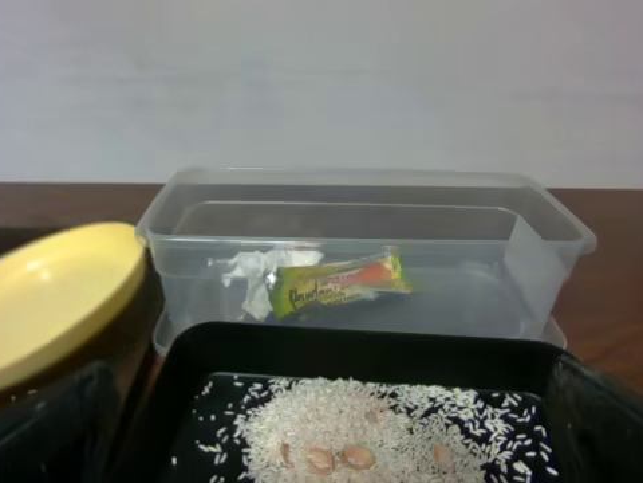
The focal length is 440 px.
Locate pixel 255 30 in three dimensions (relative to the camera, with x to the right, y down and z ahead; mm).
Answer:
(-78, -250, 512)

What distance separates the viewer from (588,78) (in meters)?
0.545

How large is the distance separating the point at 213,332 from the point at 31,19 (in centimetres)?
46.3

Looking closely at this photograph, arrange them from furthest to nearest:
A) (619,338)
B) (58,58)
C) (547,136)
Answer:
1. (547,136)
2. (58,58)
3. (619,338)

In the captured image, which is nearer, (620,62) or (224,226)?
(224,226)

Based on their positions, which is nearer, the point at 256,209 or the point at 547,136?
the point at 256,209

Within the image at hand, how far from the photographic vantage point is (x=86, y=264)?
0.422 meters

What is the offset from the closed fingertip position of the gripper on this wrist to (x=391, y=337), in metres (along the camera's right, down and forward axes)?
(0.048, 0.031, 0.203)

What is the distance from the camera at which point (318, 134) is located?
581 mm

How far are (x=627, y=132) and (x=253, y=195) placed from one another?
1.722 feet

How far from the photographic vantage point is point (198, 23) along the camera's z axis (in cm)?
50.8

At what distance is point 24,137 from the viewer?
578 mm

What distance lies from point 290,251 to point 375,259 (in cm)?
6.0

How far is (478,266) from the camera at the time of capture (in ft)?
1.041

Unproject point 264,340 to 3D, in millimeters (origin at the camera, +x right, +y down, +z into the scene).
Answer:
(-40, 69, 305)

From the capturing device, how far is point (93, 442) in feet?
0.287

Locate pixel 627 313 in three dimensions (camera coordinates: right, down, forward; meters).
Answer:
(0.277, 0.065, 0.389)

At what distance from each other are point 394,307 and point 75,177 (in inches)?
19.95

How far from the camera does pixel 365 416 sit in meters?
0.286

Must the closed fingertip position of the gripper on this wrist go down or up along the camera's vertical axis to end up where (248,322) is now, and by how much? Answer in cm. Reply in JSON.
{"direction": "down", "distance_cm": 2.2}

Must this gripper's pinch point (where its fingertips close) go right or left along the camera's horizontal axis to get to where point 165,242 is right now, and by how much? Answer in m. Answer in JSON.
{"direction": "left", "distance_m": 0.102}

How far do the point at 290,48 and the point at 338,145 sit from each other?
0.136 meters

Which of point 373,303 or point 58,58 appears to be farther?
point 58,58

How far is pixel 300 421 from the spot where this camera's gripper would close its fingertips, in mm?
203

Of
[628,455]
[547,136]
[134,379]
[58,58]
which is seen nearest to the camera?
[628,455]

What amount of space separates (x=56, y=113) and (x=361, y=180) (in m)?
0.429

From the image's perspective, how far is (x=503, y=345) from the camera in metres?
0.292
